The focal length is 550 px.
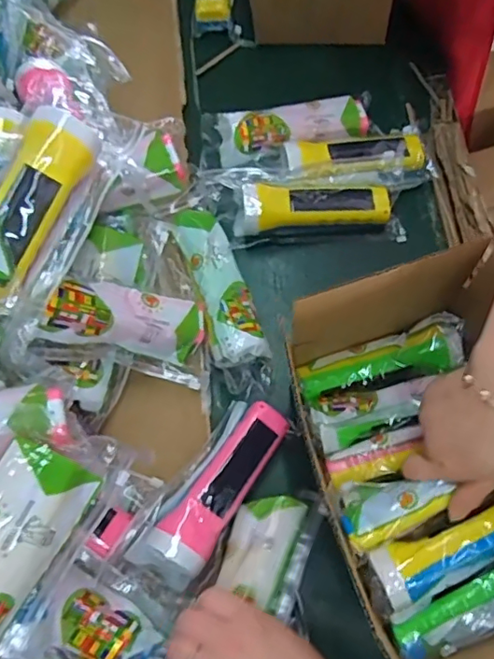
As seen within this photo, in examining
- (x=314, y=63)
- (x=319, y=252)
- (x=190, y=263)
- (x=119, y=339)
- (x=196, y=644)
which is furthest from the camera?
(x=314, y=63)

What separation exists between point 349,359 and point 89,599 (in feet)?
0.952

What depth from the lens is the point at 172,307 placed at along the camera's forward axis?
0.526 metres

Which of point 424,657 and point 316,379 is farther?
point 316,379

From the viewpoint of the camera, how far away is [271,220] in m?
0.599

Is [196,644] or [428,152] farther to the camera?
[428,152]

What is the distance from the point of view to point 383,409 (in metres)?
0.486

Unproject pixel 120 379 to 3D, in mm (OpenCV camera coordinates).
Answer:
(-114, 50, 539)

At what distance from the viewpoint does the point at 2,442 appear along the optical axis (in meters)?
0.394

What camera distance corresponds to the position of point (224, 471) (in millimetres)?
482

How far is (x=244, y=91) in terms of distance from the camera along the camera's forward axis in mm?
699

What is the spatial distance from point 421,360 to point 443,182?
227 millimetres

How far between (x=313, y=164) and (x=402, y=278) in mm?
242

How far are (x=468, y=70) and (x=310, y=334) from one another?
17.86 inches

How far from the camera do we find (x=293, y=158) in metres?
0.595

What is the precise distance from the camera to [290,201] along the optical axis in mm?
595

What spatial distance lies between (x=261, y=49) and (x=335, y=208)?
0.265 m

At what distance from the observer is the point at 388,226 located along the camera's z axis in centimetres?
61.3

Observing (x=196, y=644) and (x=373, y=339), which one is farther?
(x=373, y=339)

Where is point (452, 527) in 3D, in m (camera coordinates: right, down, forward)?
(0.161, 0.155, 0.397)

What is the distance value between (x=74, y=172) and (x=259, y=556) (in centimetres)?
33.6

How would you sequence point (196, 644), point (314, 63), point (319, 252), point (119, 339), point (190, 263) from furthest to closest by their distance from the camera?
point (314, 63), point (319, 252), point (190, 263), point (119, 339), point (196, 644)

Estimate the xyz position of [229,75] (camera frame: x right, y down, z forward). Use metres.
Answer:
(-0.014, -0.311, 0.706)
